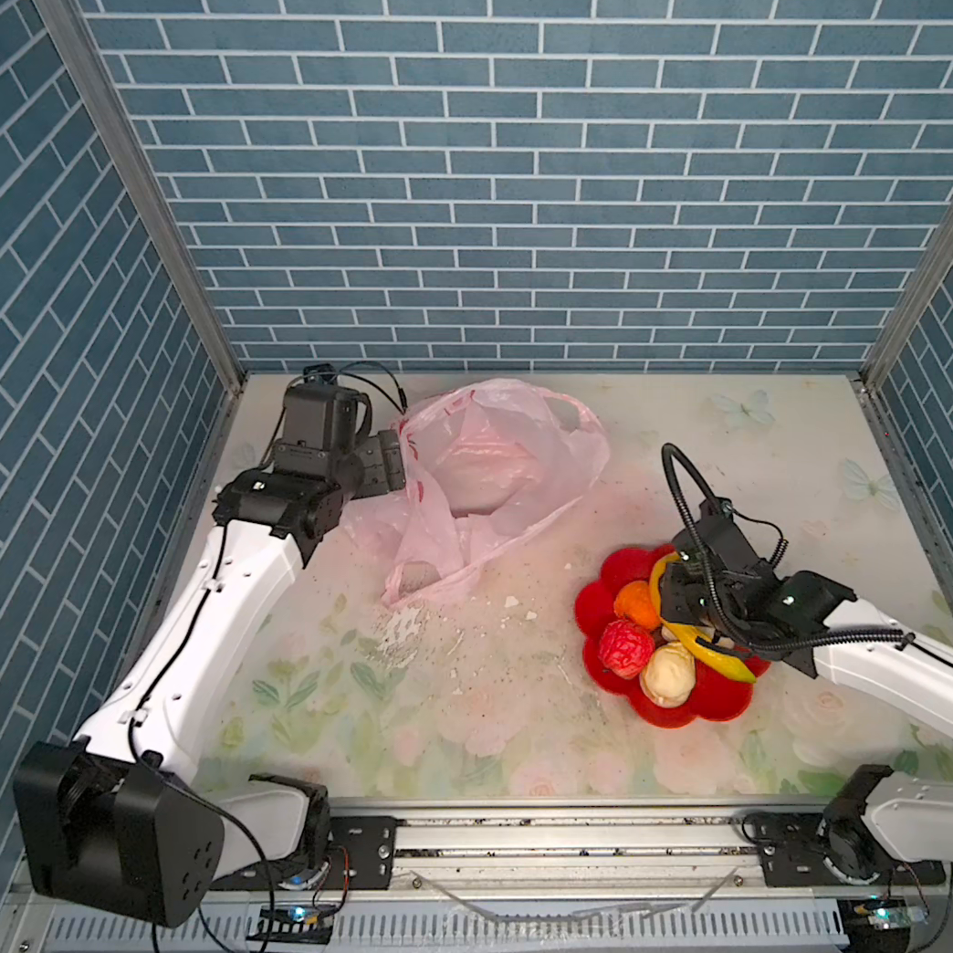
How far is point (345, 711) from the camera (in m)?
0.857
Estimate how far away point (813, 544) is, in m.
1.025
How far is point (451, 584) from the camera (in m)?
0.858
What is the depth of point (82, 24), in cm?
81.1
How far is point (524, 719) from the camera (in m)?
0.854
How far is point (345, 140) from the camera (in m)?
0.930
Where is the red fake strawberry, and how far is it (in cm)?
(624, 645), 83.3 cm
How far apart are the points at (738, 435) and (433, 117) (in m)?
0.702
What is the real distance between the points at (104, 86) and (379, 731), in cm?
89.0
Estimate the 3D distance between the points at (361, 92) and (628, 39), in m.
0.349
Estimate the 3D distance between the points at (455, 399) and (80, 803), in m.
0.593
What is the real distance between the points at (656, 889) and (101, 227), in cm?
106.3
